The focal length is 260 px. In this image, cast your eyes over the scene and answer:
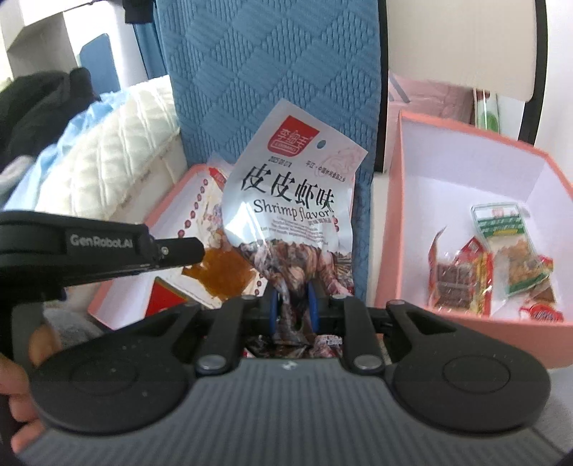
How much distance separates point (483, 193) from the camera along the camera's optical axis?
384 millimetres

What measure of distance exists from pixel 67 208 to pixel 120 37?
6.782ft

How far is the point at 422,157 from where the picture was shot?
398 mm

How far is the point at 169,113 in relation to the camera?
446mm

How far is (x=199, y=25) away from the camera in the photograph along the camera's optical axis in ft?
1.073

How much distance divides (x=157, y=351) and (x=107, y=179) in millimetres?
370

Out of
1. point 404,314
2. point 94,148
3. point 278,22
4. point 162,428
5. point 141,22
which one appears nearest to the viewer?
point 162,428

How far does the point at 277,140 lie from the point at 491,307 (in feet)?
0.959

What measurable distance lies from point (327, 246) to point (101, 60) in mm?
1882

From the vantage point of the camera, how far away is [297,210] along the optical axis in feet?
0.475

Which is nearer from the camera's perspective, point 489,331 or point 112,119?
point 489,331

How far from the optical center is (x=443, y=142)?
1.202 feet

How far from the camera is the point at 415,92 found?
0.833 meters

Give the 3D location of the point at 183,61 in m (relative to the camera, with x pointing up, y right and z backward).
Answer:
(0.276, -0.184, -0.372)

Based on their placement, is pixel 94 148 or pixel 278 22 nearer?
pixel 278 22

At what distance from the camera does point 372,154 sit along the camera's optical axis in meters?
0.416

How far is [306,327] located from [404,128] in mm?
366

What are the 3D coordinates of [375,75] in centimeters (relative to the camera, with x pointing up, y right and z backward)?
(21.3, 12.7, -33.1)

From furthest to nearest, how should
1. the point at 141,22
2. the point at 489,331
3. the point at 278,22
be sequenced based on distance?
the point at 141,22
the point at 278,22
the point at 489,331

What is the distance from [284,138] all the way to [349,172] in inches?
1.93

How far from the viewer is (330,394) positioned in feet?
0.148

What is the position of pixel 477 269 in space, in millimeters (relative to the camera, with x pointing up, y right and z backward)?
(-58, 228, -255)

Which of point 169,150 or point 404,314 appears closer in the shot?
point 404,314
